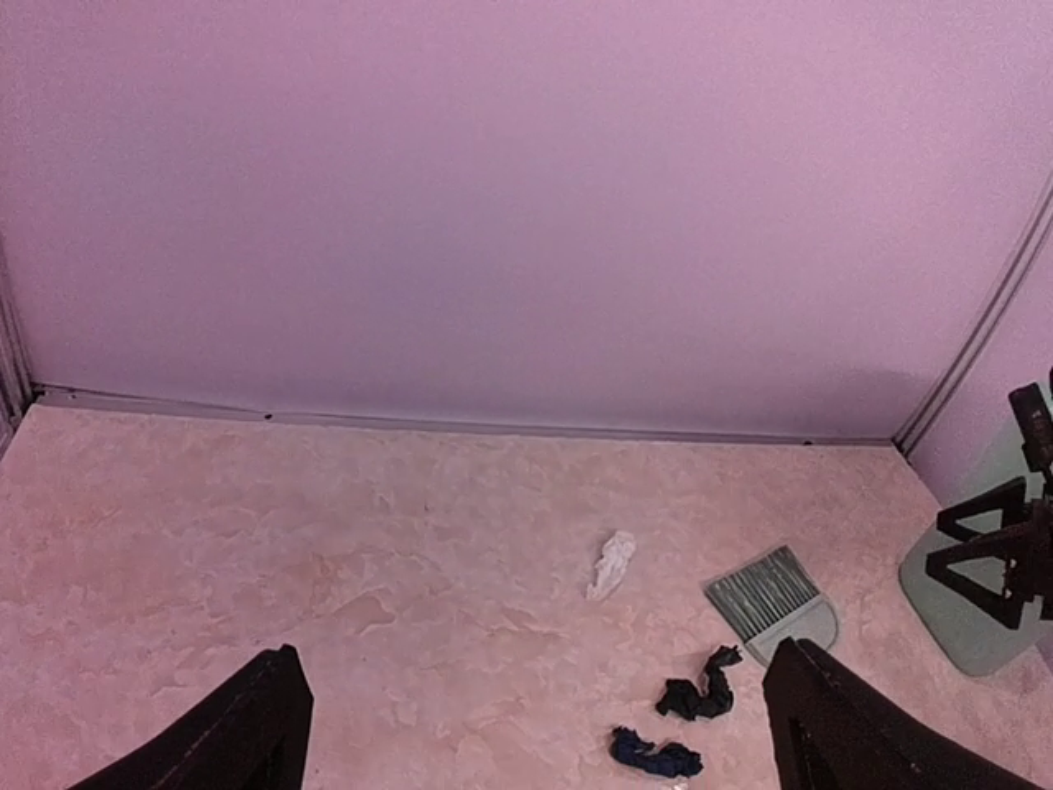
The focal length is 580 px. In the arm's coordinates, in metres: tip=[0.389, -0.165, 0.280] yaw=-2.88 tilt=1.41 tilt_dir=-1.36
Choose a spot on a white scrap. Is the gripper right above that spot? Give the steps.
White scrap: at (611, 563)
Going straight down, the gripper lands: below the image
Error right in the image ≈ 0.141 m
Error up in the image ≈ 0.247 m
Image right, in the arm's axes = (cos(yaw), sin(yaw)) = (cos(-2.88), sin(-2.88)) = (-0.966, -0.259)
Image up, in the arm's axes = (-sin(yaw), cos(yaw)) = (0.259, -0.966)
Move = error right × image right + error up × image up = 0.141 × (-0.966, -0.259) + 0.247 × (0.259, -0.966) = (-0.072, -0.275) m
New position = tip + move = (0.389, -0.165) + (-0.072, -0.275) = (0.317, -0.440) m
Length of the move = √((-0.072)² + (-0.275)²) = 0.284 m
Lined up (within 0.02 m)? 0.284 ≥ 0.02, so no
